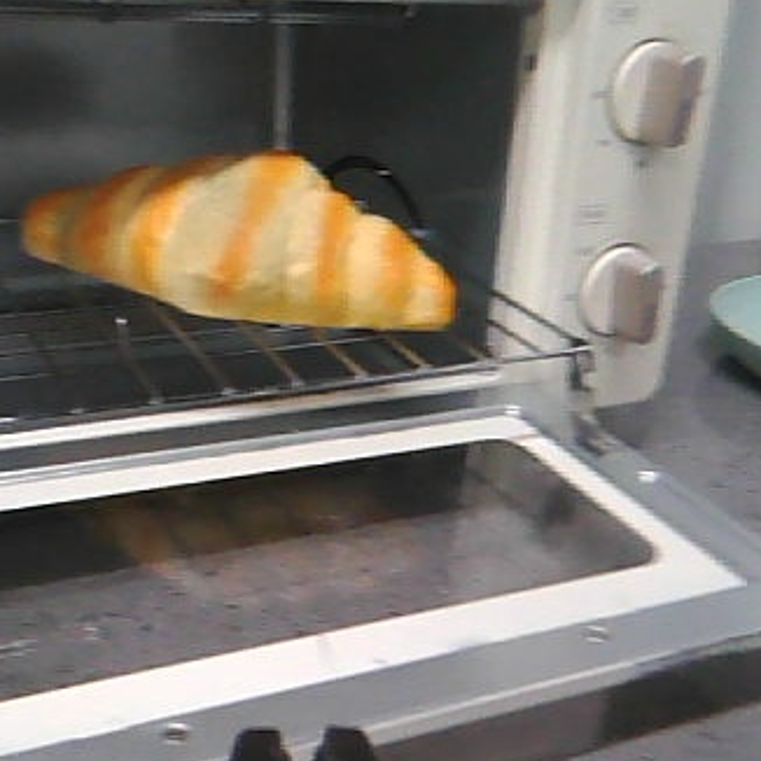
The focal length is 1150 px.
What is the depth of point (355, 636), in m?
0.310
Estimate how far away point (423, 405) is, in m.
0.437
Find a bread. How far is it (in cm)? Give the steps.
Location: (255, 239)
Edge pixels: (235, 316), (247, 158)
Size in pixels = sqrt((247 - 235)^2 + (316 - 158)^2) = 158 px
Physical size ≈ 5.4 cm
Depth = focal length * physical size / size in pixels = 1150 * 5.4 / 158 = 39.3 cm
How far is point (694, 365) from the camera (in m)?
0.606
